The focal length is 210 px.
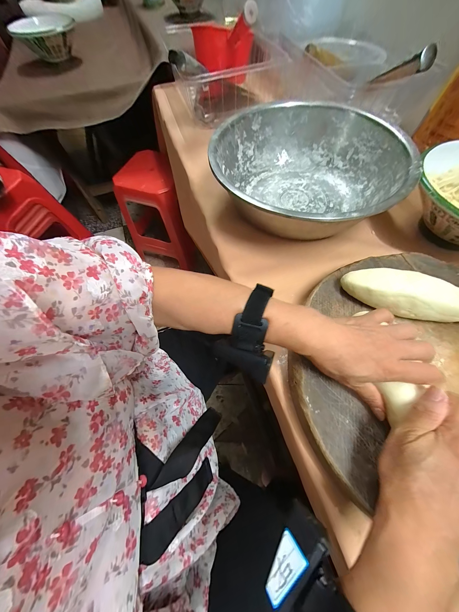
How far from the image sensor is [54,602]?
0.371 ft

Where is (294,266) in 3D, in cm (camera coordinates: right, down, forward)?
(11.6, -7.0, 36.8)

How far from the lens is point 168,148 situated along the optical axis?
71.7cm

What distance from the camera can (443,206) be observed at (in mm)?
301

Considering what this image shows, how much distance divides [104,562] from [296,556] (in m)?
0.147

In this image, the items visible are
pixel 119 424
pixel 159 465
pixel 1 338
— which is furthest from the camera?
pixel 159 465

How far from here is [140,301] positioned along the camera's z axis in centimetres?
19.6

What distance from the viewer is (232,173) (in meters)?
0.443

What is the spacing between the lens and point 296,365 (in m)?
0.262

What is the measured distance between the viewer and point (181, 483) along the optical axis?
0.257 meters

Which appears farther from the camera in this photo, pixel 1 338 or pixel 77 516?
pixel 77 516

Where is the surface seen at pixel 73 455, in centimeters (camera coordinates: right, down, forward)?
(-11.5, 11.0, 15.2)

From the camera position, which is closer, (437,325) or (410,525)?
(410,525)

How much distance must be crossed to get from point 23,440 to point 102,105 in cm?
102.4

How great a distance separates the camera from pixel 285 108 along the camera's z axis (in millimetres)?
432

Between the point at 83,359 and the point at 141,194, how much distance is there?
921 millimetres

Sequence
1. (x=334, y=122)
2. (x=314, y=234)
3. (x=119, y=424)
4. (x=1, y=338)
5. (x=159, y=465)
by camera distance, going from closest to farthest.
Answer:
(x=1, y=338) → (x=119, y=424) → (x=159, y=465) → (x=314, y=234) → (x=334, y=122)

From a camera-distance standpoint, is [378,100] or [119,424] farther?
[378,100]

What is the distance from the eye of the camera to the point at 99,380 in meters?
0.167

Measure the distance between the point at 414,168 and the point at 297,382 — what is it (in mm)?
379

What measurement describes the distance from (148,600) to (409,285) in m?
0.475

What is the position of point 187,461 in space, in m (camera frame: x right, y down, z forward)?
(-0.050, 0.184, 0.244)

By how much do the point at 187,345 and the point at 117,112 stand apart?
883 mm
